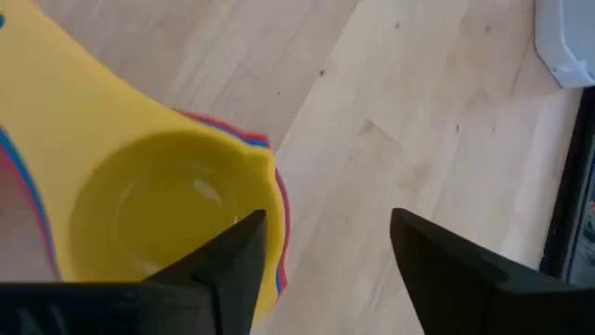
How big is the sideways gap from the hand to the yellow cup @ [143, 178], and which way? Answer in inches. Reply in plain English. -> The off-center distance of the yellow cup @ [143, 178] from the gripper centerline is 2.8 inches left.
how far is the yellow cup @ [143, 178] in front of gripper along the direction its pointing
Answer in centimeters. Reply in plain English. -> The approach-axis offset between the TCP and the yellow cup @ [143, 178] is 1.4 centimeters.
